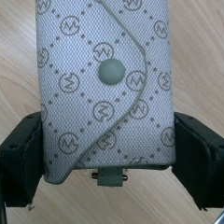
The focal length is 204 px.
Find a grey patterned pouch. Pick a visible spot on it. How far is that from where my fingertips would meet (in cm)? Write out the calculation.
Where the fingertips would meet: at (106, 123), depth ≈ 11.2 cm
Grey patterned pouch: at (103, 70), depth ≈ 7.8 cm
Ahead = object depth - fingertip depth = 7.8 - 11.2 = -3.4 cm
Right of the fingertips ≈ -0.4 cm
Down from the fingertips ≈ -2.2 cm
Straight-line distance = sqrt(ahead^2 + right^2 + down^2) = sqrt((-3.4)^2 + (-0.4)^2 + (-2.2)^2) = 4.1 cm
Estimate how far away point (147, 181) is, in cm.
20.9
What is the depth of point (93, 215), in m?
0.20
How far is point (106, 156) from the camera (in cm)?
8.1
